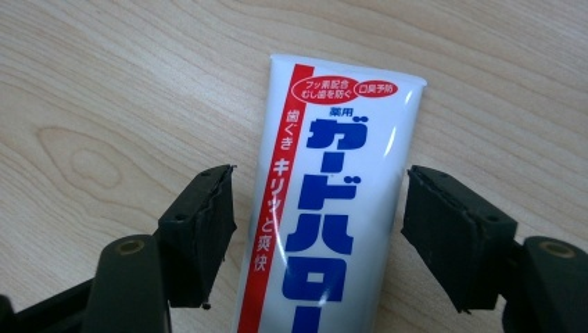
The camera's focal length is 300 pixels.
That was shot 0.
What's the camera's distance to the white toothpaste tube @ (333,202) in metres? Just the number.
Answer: 0.096
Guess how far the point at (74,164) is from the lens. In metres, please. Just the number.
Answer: 0.127
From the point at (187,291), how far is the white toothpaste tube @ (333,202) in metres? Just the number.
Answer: 0.049
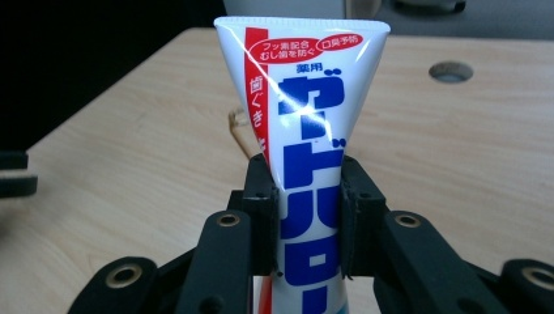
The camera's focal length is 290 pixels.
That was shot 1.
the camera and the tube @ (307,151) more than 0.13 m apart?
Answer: no
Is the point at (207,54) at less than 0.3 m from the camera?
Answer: no
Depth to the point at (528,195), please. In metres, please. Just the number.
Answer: 0.235
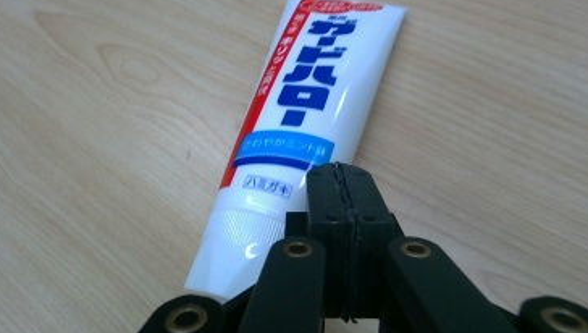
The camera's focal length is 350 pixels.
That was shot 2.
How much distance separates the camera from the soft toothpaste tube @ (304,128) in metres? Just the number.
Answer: 0.131
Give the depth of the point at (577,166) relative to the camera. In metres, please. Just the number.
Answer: 0.136
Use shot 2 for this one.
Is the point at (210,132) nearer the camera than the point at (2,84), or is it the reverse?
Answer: point at (210,132)
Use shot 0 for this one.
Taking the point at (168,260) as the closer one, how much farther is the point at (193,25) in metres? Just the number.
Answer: 0.066
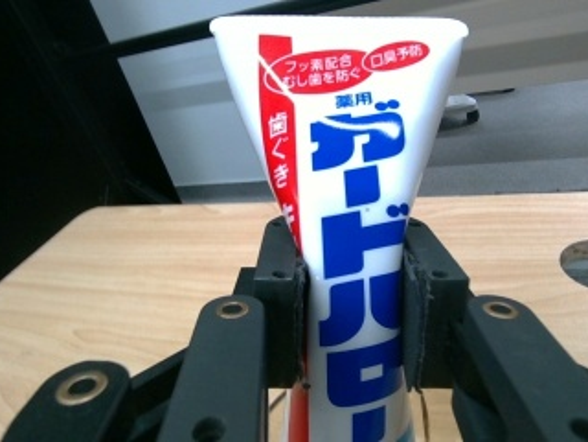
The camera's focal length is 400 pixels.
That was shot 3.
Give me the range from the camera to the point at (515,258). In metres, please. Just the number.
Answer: 0.274
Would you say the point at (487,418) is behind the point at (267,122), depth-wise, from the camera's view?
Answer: no
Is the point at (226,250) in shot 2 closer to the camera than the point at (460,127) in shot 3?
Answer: yes
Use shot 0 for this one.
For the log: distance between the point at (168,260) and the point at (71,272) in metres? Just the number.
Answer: 0.084
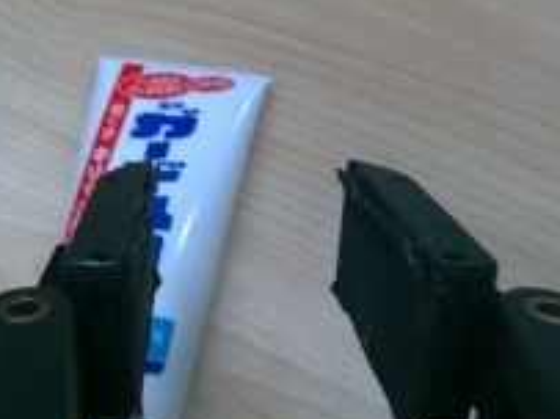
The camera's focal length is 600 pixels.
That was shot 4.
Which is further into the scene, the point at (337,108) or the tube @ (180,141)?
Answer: point at (337,108)
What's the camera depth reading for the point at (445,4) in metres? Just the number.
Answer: 0.236
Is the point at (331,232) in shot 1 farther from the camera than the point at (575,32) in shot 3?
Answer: no
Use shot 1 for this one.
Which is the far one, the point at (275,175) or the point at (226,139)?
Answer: point at (226,139)
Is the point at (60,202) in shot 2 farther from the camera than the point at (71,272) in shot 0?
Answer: yes
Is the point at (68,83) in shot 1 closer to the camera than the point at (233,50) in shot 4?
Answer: no
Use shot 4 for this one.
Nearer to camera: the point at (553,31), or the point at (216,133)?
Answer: point at (216,133)
